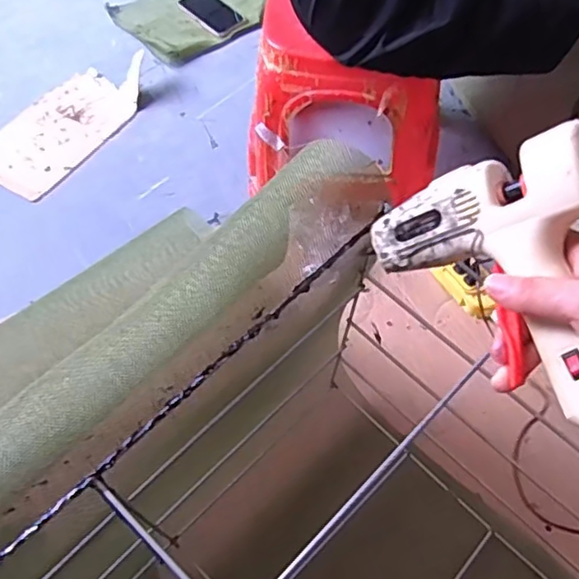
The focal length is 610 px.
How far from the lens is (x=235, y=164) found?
3.709 ft

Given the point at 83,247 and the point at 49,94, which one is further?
the point at 49,94

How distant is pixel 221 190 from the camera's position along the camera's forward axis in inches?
43.35

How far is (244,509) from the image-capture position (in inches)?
29.66

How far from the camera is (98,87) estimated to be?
1237 millimetres

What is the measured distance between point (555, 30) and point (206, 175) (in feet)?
2.05

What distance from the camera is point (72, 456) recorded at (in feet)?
1.21

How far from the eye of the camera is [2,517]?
35.1 cm

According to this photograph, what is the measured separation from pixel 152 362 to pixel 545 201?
0.26 metres

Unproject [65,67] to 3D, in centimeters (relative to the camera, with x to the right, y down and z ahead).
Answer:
(-46.6, -46.0, 130.1)

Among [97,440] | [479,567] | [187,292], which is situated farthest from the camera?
[479,567]

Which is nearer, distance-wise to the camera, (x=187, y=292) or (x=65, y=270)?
(x=187, y=292)

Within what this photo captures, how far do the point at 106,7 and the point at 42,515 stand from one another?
1.33m

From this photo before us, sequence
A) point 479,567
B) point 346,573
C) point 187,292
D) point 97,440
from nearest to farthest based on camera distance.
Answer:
point 97,440 < point 187,292 < point 479,567 < point 346,573

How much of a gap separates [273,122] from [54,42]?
699mm

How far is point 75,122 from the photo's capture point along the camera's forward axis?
1.19 m

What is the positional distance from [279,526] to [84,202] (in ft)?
2.16

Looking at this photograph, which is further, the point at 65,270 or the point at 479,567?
the point at 65,270

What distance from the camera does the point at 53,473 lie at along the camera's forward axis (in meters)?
0.36

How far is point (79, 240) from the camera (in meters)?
1.05

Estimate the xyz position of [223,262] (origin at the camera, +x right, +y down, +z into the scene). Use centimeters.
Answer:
(-4.8, -1.9, 44.4)

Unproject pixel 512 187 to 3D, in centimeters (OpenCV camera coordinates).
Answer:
(12.9, -5.9, 34.7)

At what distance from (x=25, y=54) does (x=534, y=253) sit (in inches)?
52.09
